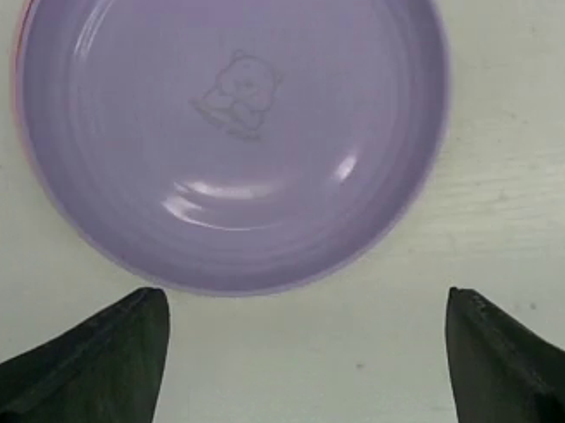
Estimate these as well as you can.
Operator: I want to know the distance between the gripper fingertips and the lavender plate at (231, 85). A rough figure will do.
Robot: 22 centimetres
